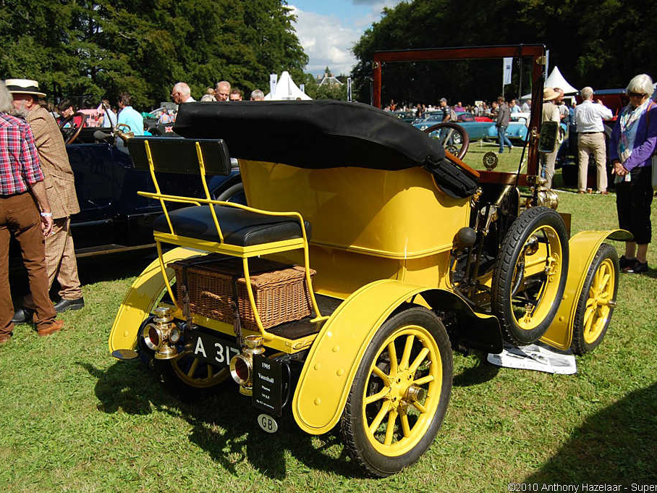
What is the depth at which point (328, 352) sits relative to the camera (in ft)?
8.14

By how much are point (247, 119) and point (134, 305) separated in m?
1.39

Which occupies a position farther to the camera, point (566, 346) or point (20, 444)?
point (566, 346)

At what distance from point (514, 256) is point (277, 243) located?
4.74 ft

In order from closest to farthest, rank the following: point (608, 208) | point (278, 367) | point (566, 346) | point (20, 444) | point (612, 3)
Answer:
point (278, 367)
point (20, 444)
point (566, 346)
point (608, 208)
point (612, 3)

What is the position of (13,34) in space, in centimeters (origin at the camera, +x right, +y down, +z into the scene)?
(-1509, -1015, 2676)

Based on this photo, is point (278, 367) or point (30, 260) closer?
point (278, 367)

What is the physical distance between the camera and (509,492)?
2.66m

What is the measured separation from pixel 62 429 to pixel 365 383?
6.38 feet

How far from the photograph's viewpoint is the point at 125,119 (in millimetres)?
8941

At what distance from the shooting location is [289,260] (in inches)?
137

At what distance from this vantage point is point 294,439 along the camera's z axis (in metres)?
3.08

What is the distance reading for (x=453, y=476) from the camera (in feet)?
9.04

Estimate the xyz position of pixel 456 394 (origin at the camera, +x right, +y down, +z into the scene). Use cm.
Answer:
(81, 93, 354)

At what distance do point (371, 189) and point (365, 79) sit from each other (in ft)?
8.00

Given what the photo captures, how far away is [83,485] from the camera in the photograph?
9.07ft

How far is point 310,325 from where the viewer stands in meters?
2.77

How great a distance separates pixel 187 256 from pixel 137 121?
618cm

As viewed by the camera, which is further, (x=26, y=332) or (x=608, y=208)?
(x=608, y=208)

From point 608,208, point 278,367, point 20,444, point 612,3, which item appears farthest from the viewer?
point 612,3

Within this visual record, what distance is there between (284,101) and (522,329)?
78.6 inches

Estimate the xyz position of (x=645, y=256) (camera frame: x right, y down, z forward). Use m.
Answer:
(3.52, 0.11, 6.22)

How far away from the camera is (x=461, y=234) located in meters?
3.21
